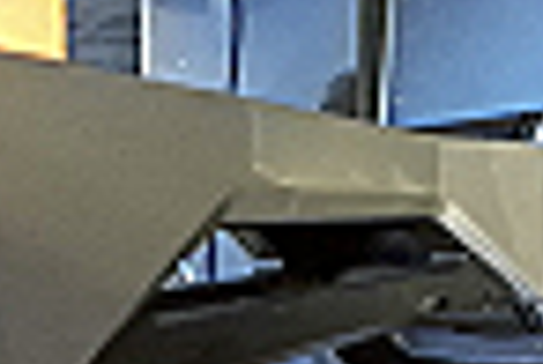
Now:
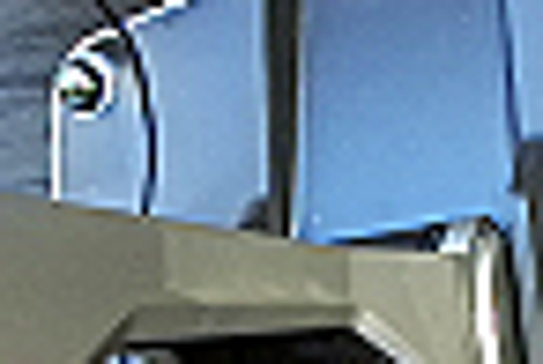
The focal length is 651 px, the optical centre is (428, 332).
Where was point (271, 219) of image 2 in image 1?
[358, 99]
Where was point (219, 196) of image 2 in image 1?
[302, 75]
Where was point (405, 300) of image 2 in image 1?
[492, 193]
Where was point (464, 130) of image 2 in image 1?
out of view
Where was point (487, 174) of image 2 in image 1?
out of view
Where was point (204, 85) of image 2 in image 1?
out of view
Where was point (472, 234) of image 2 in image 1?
out of view
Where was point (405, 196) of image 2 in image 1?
[499, 80]
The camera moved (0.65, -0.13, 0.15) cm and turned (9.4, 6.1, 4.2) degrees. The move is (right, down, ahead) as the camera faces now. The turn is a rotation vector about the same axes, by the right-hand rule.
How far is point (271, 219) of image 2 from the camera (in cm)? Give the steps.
Match in image 1: (358, 99)
Lens distortion: small
Corrected for the turn = (358, 99) rotated by (-9.4, -6.1, -4.2) degrees = (279, 219)
Parallax in x = 279 - 271 = 8 px, too small to triangulate
Depth ≈ 49.3 cm
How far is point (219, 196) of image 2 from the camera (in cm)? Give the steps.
Match in image 1: (302, 75)
Lens distortion: small
Corrected for the turn = (302, 75) rotated by (-9.4, -6.1, -4.2) degrees = (222, 199)
Parallax in x = 222 - 219 = 3 px, too small to triangulate
Depth ≈ 51.3 cm
